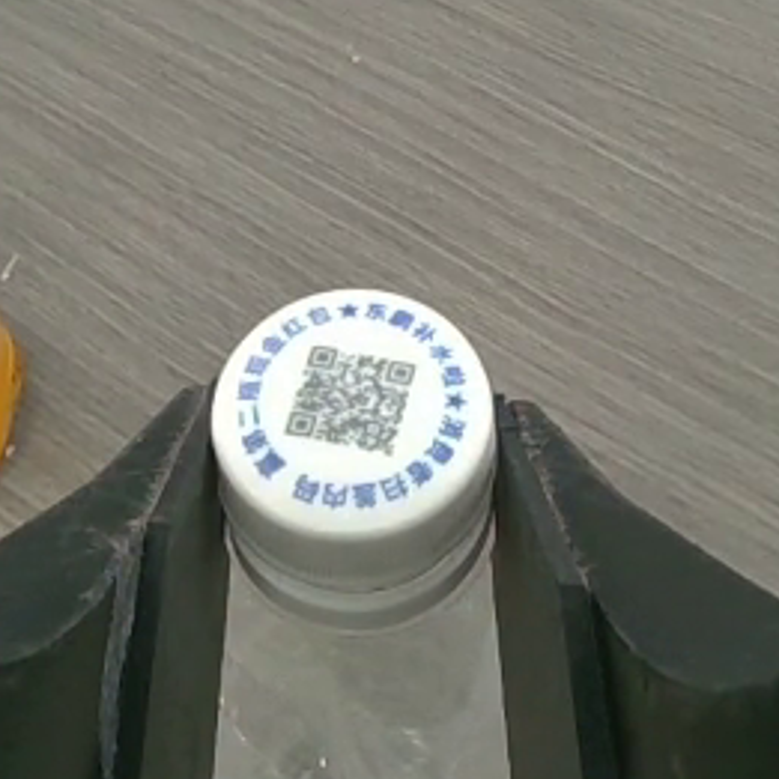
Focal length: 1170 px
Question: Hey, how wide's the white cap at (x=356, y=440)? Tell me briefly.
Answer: The real-world width of the white cap at (x=356, y=440) is close to 27 mm.

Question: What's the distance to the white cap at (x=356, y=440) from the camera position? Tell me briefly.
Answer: Looking through the camera, the white cap at (x=356, y=440) is about 116 mm away.

